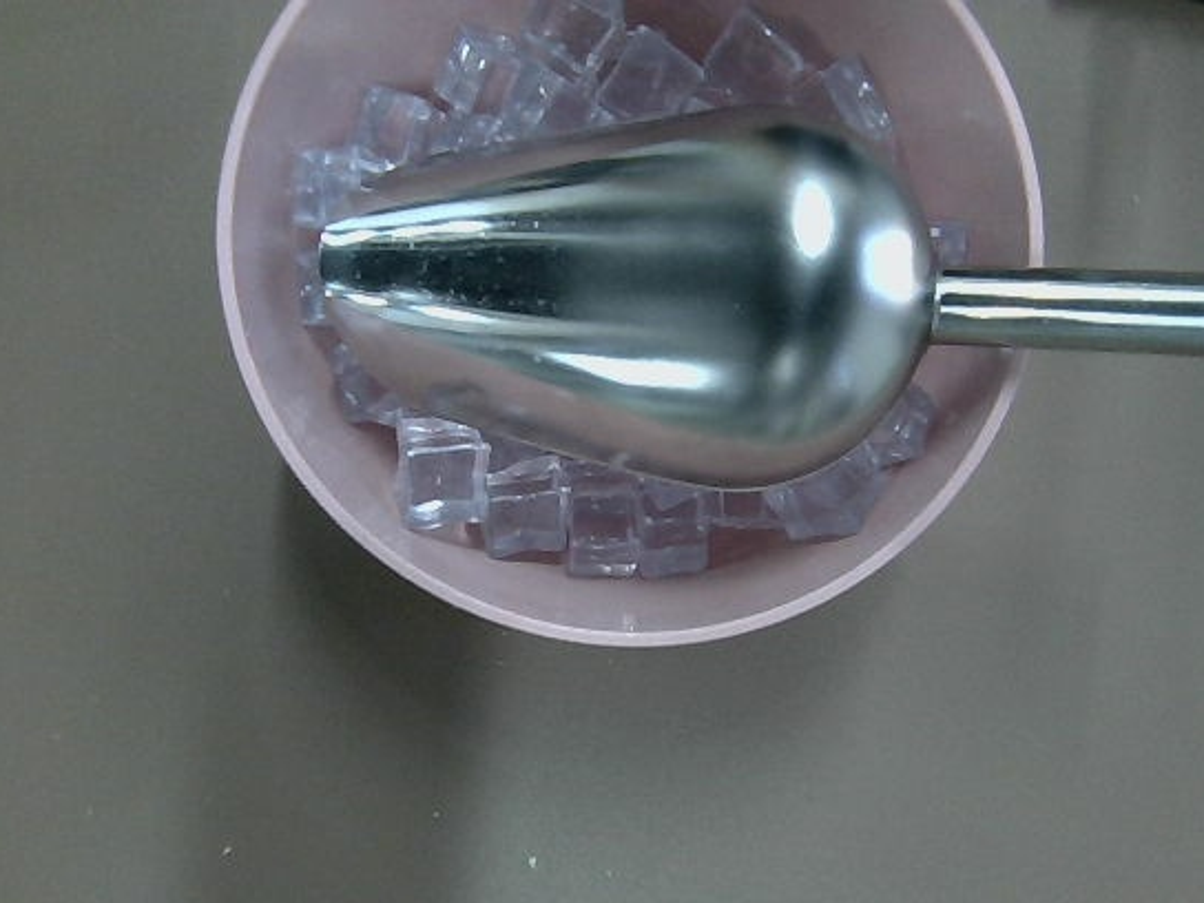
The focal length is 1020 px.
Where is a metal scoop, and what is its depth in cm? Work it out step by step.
Location: (627, 288)
Opposite edges: (798, 116), (853, 446)
Apparent span = √((853 − 798)² + (446 − 116)²) = 335 px
Physical span ≈ 7.8 cm
Depth = focal length × physical span / apparent span = 1020 × 7.8 / 335 = 23.7 cm
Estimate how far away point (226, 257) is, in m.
0.243
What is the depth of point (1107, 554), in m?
0.350
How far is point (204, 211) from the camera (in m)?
0.339
